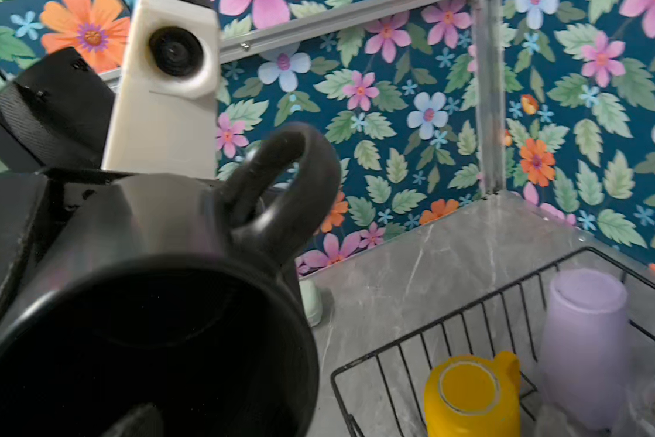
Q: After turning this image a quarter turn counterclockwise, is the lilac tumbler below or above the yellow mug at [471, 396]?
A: Above
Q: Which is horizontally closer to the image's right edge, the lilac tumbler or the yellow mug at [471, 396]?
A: The lilac tumbler
